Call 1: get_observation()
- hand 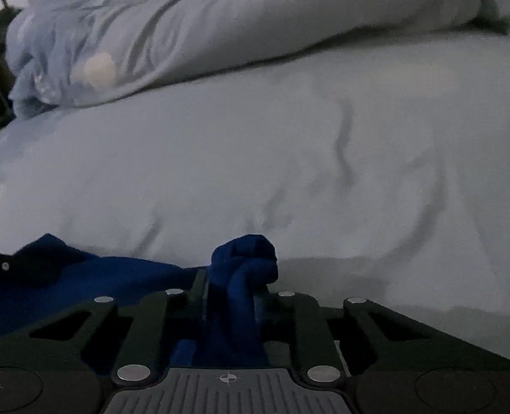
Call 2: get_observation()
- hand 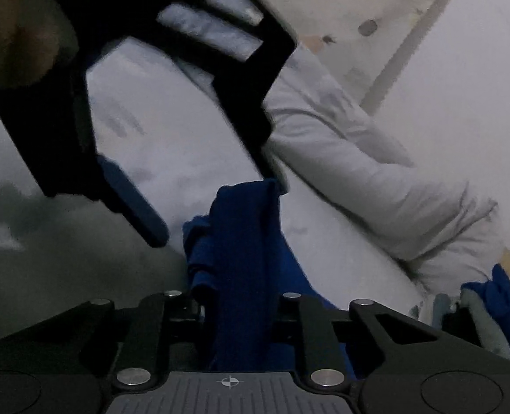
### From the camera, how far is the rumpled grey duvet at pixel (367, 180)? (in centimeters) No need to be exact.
74 centimetres

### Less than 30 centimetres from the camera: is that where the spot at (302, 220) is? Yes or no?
no

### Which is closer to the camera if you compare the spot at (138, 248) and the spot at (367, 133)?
the spot at (138, 248)

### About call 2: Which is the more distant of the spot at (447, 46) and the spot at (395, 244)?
the spot at (447, 46)

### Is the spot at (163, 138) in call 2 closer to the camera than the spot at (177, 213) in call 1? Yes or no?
no

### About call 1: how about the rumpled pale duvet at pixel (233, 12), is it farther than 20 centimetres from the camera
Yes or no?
yes

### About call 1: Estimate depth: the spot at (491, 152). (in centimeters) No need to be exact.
20 centimetres

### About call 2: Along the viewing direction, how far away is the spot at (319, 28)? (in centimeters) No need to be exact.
118 centimetres

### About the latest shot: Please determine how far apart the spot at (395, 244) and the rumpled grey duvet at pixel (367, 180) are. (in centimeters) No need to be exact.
23 centimetres

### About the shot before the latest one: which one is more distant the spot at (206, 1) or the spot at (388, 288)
the spot at (206, 1)

